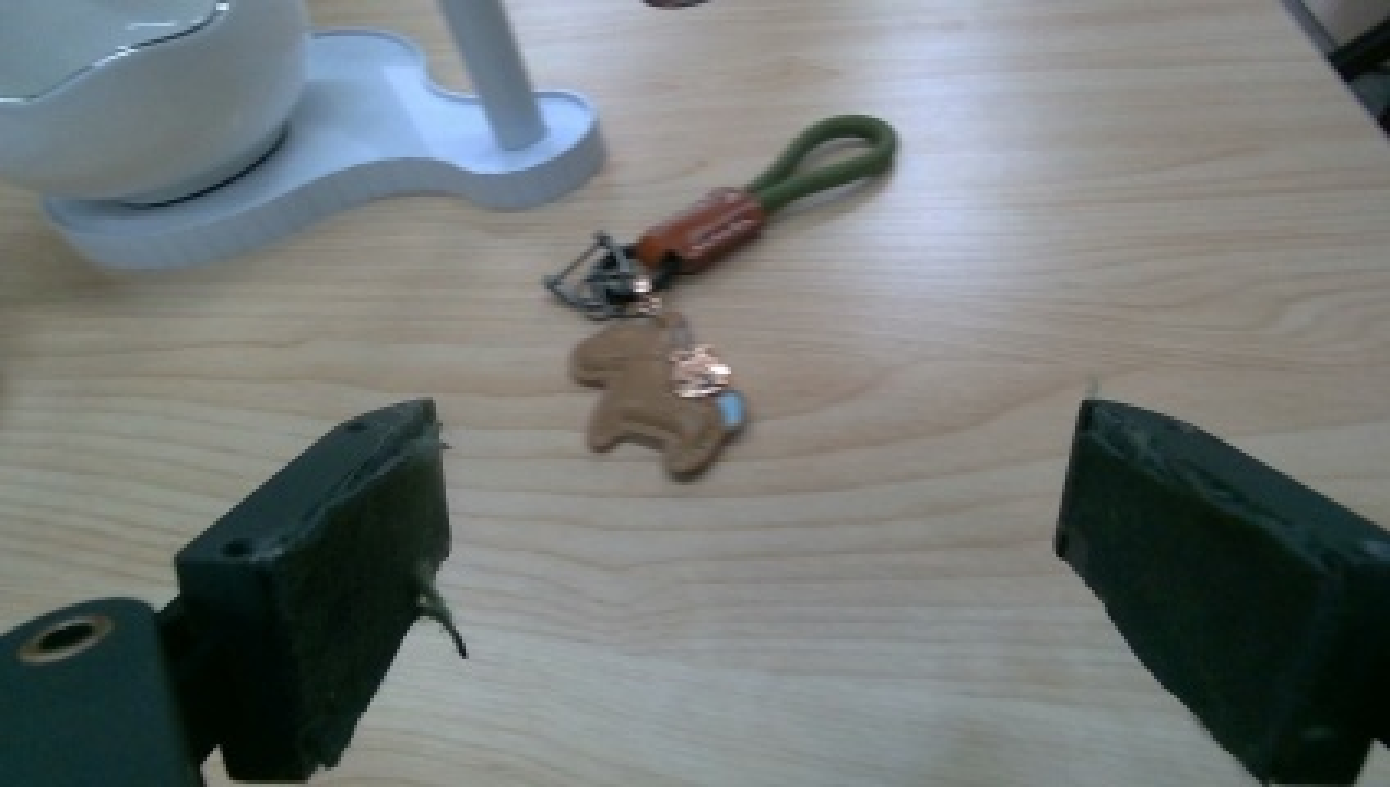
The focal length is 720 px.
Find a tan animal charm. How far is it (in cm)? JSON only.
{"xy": [673, 408], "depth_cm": 18.5}
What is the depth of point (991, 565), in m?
0.152
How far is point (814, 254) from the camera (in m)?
0.223
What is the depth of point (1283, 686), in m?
0.062
